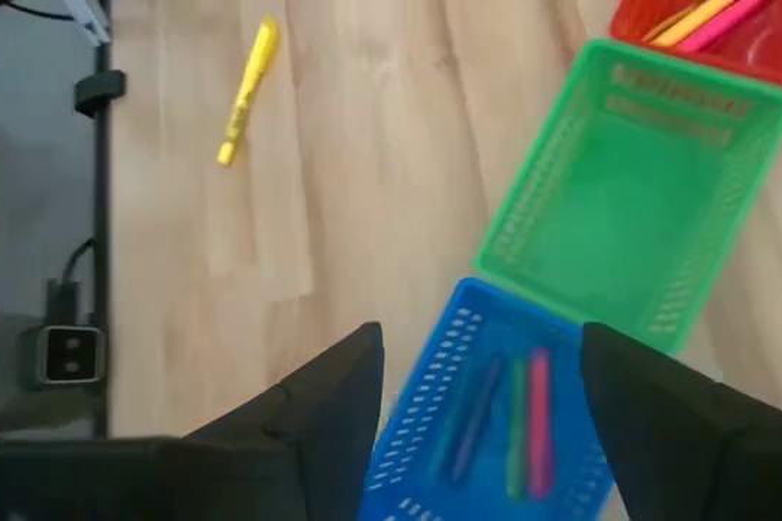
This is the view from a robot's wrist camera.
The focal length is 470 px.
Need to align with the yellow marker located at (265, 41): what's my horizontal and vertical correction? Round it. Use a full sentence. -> The lateral and vertical move bringing the gripper in line with the yellow marker located at (265, 41) is 6in left and 4in up.
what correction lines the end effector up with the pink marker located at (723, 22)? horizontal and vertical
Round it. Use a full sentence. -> Aligning the claw with the pink marker located at (723, 22) in the gripper frame takes 7in right and 4in up.
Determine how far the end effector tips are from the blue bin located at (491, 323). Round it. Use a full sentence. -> The straight-line distance between the gripper tips and the blue bin is 8in.
